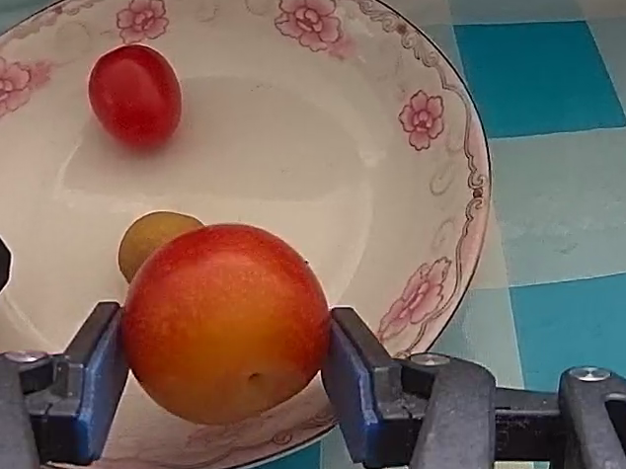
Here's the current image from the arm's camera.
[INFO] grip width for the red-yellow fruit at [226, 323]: 36 millimeters
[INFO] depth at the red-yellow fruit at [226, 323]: 119 millimeters
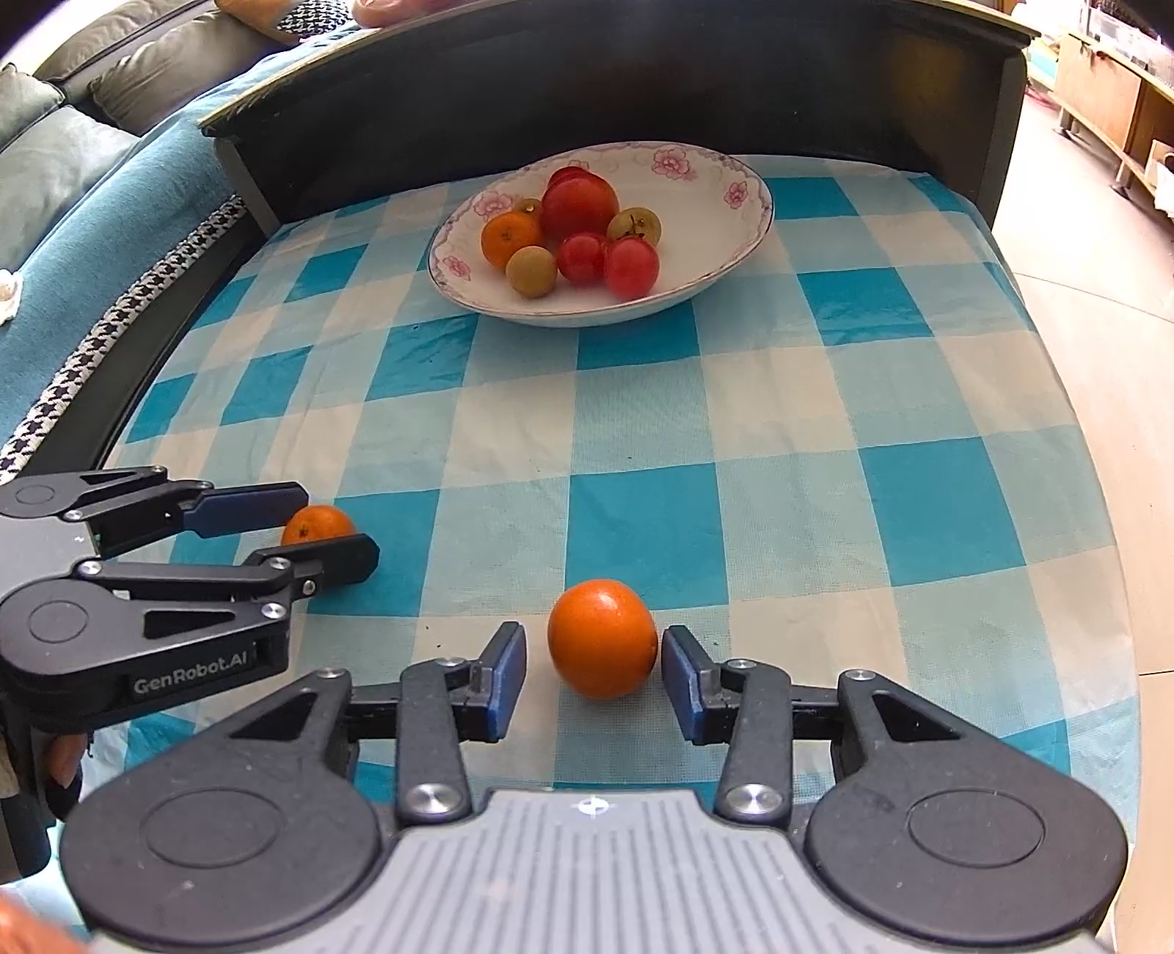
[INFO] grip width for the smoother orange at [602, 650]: 28 millimeters
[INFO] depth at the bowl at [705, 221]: 263 millimeters
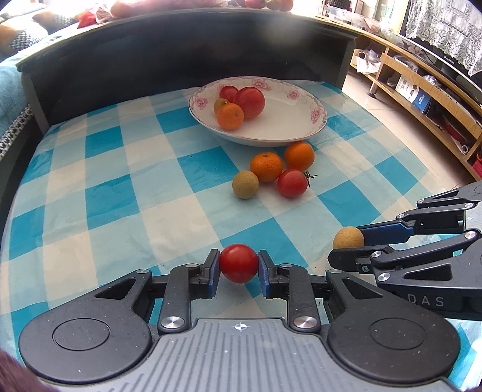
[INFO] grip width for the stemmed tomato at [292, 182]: 30 millimeters
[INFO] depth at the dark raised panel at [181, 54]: 287 millimeters
